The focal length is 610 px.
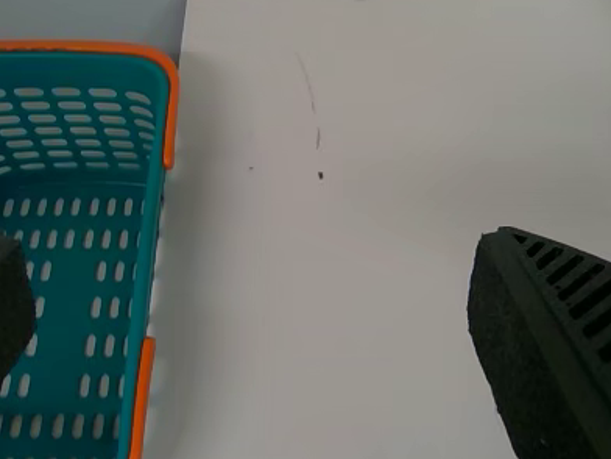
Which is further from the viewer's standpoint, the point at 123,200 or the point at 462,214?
the point at 123,200

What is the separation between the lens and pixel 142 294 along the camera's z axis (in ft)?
1.31

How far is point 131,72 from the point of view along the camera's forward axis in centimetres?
48.8

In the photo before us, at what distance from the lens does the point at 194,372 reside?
1.436 feet

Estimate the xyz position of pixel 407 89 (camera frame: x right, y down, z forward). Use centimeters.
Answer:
(9.1, -12.5, 53.8)

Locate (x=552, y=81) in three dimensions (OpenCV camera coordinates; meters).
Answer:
(0.224, -0.134, 0.547)

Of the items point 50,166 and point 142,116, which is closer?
point 142,116

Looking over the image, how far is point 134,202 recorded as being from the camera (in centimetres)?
63.5

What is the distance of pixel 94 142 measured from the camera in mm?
582

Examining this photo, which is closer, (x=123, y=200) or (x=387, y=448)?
(x=387, y=448)

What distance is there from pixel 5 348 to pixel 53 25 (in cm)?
64.1

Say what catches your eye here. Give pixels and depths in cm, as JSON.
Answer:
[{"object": "basket", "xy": [83, 313], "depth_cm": 58.9}]

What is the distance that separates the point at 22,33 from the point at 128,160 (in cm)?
20.9

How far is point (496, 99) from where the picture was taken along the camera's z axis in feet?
1.76

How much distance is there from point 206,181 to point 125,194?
176mm

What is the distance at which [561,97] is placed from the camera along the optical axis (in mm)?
540

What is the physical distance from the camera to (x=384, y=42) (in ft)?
1.83

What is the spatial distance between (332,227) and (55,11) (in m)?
0.40
